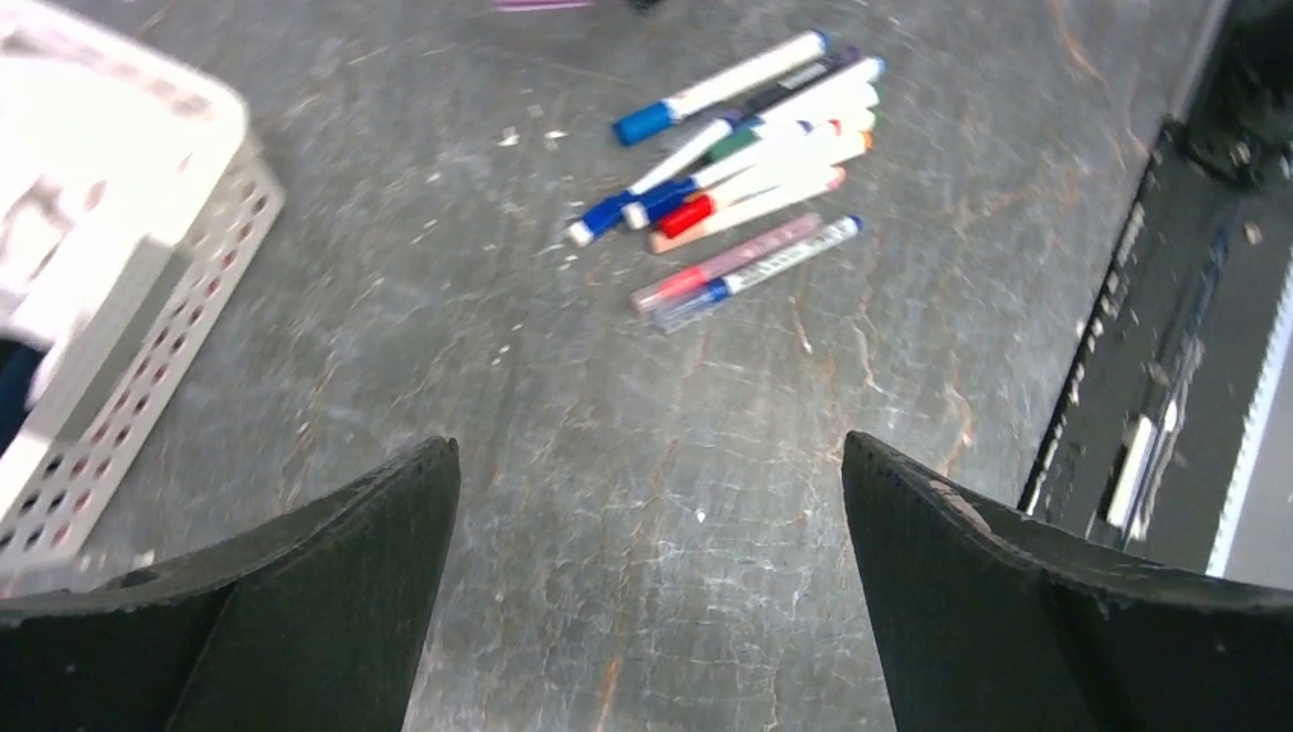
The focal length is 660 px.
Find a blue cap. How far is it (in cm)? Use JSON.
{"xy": [648, 121], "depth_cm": 36.2}
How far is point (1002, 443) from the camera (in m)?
0.38
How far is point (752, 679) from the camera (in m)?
0.33
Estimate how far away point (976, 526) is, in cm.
9.1
